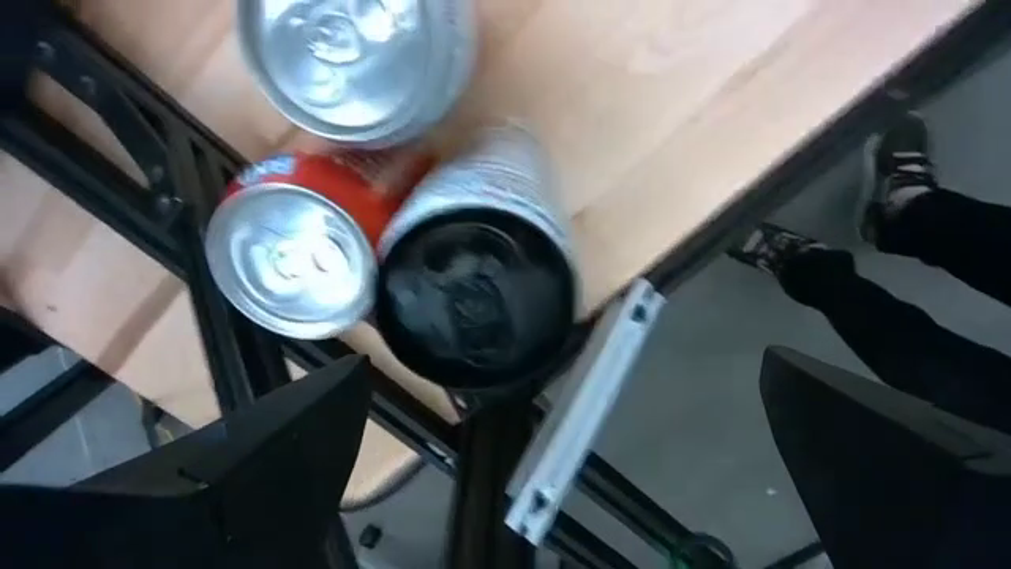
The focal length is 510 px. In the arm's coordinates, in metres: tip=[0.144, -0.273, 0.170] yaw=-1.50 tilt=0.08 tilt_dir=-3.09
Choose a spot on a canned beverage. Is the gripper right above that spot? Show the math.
Canned beverage: at (304, 214)
Spot straight below the gripper: (548, 320)
Offset right in the picture ≈ -0.074 m
Offset up in the picture ≈ 0.018 m
Picture right, in the arm's axes = (cos(yaw), sin(yaw)) = (cos(-1.50), sin(-1.50)) = (0.071, -0.997)
Picture up, in the arm's axes = (-sin(yaw), cos(yaw)) = (0.997, 0.071)
Move = offset right * picture right + offset up * picture up = -0.074 * (0.071, -0.997) + 0.018 * (0.997, 0.071) = (0.013, 0.075) m
Target = tip + move = (0.144, -0.273) + (0.013, 0.075) = (0.157, -0.198) m
Distance to move = sqrt(0.013^2 + 0.075^2) = 0.076 m
Lined up (within 0.02 m)? 0.076 >= 0.02, so no
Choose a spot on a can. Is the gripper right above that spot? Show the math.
Can: at (479, 302)
Spot straight below the gripper: (548, 320)
Offset right in the picture ≈ -0.018 m
Offset up in the picture ≈ 0.005 m
Picture right, in the arm's axes = (cos(yaw), sin(yaw)) = (cos(-1.50), sin(-1.50)) = (0.071, -0.997)
Picture up, in the arm's axes = (-sin(yaw), cos(yaw)) = (0.997, 0.071)
Move = offset right * picture right + offset up * picture up = -0.018 * (0.071, -0.997) + 0.005 * (0.997, 0.071) = (0.004, 0.018) m
Target = tip + move = (0.144, -0.273) + (0.004, 0.018) = (0.148, -0.255) m
Distance to move = sqrt(0.004^2 + 0.018^2) = 0.018 m
Lined up (within 0.02 m)? 0.018 < 0.02, so yes
